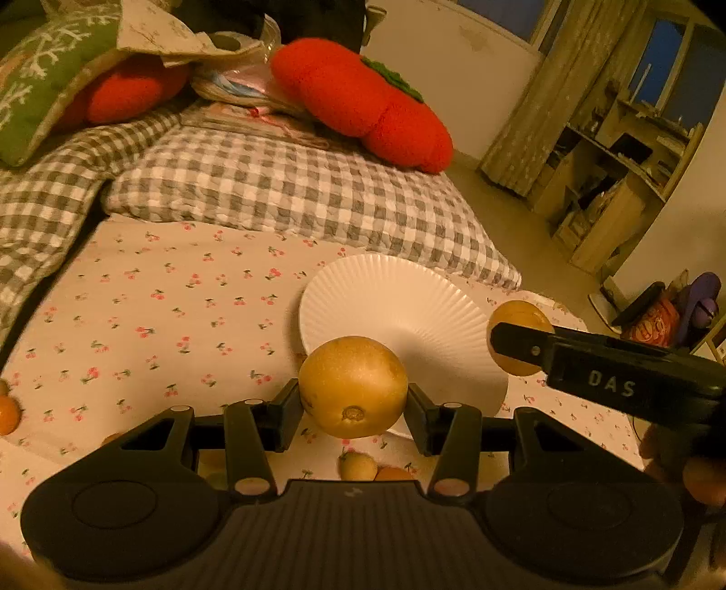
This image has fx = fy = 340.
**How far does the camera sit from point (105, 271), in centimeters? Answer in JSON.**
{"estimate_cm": 28.8}

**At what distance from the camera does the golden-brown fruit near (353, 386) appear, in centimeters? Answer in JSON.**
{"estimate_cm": 13.1}

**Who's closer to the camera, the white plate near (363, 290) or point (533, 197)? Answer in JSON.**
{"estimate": "white plate near (363, 290)"}

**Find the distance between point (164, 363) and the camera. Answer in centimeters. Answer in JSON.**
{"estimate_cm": 25.5}

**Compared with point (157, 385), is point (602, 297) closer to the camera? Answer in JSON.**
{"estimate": false}

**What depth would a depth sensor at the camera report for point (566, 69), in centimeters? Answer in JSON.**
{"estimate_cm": 143.0}

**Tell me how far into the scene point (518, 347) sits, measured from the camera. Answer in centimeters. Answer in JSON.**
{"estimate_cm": 17.0}

